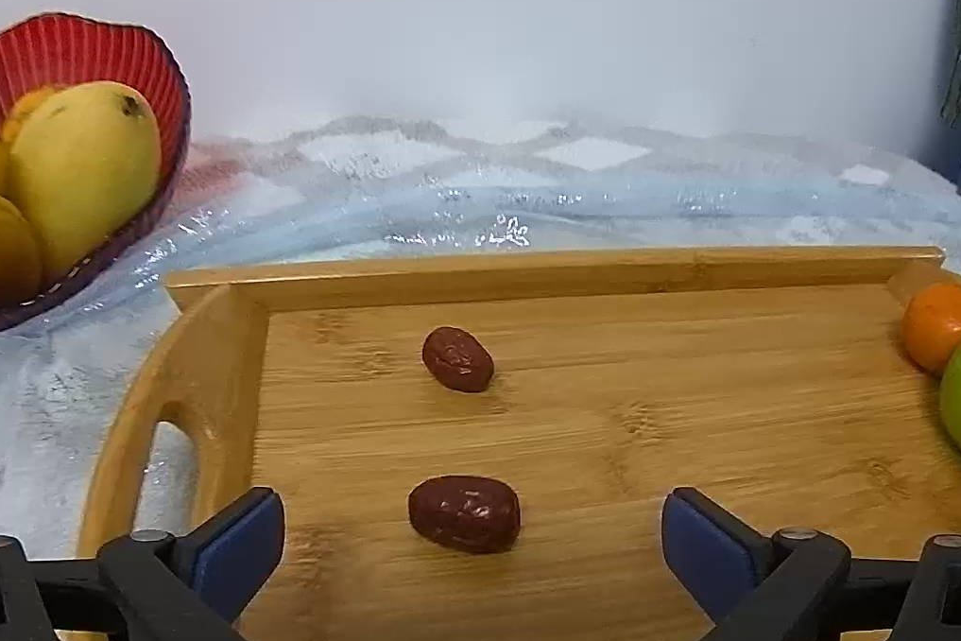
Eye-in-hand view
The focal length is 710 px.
Relative position in the image: is the wooden tray at (756,380) right or left of the dark red date at (462,512)? right
To reach the dark red date at (462,512), which vertical direction in the picture must the wooden tray at (756,380) travel? down
